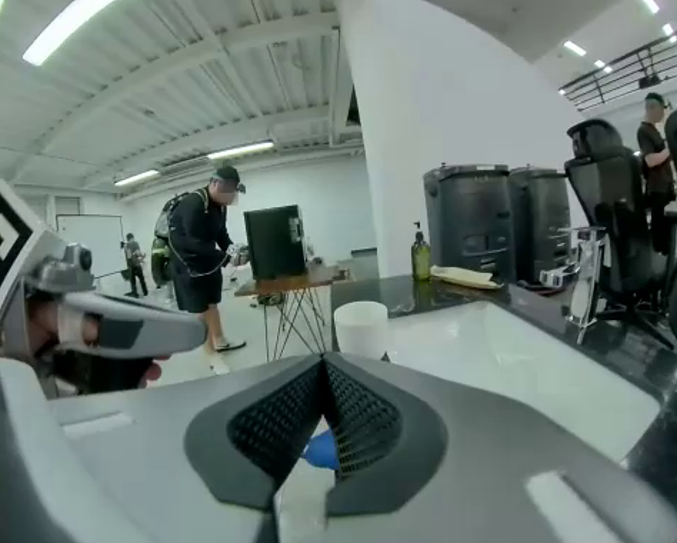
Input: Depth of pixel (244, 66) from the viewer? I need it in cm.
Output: 160.0cm
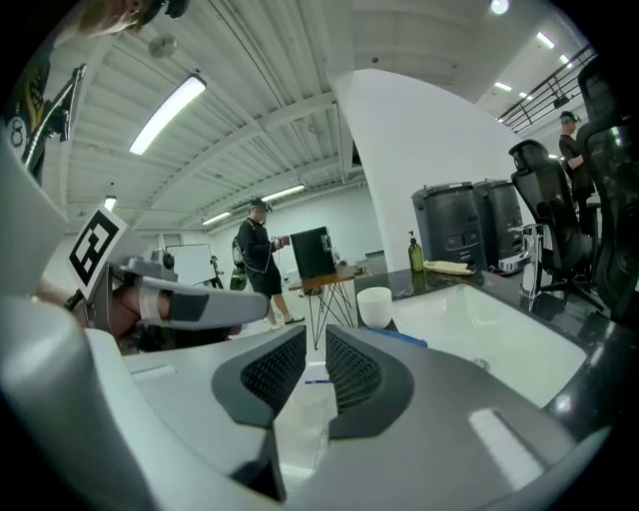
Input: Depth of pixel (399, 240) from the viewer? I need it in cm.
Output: 100.2cm
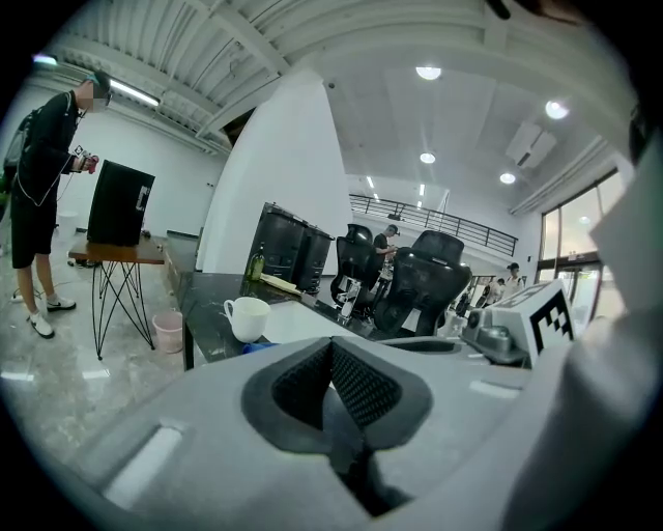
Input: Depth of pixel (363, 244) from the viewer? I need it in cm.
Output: 140.6cm
